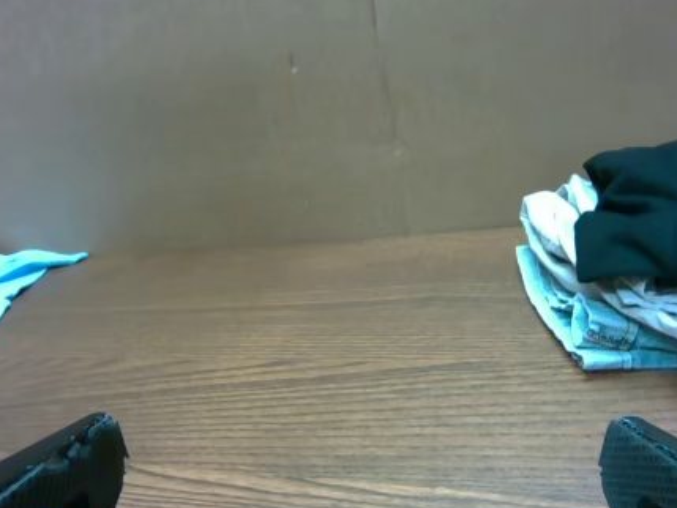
true distance point 565,46 to point 254,302 (millimetres): 417
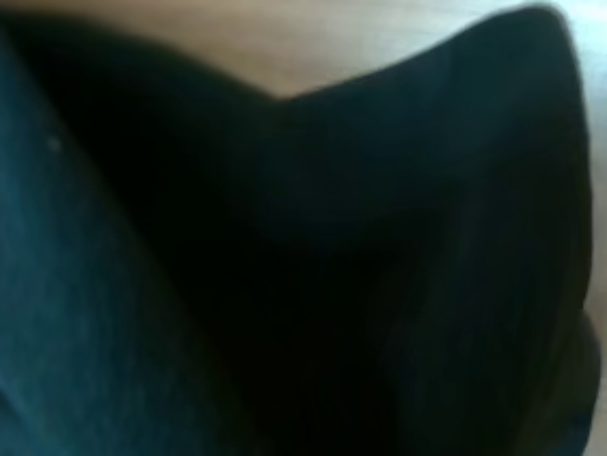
true distance point 597,307 to point 558,119 (millimetres): 72
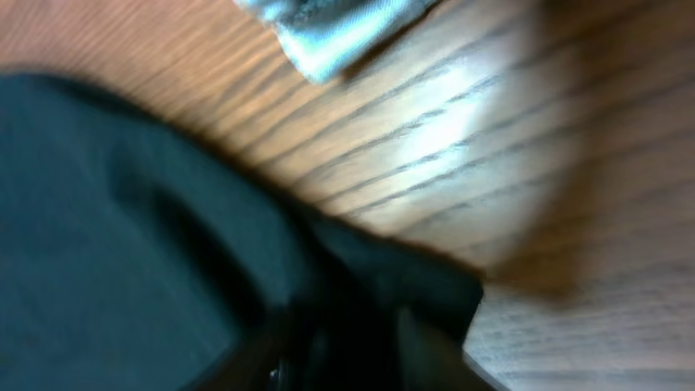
true distance point 143,338 to point 339,26 (millimetres): 173
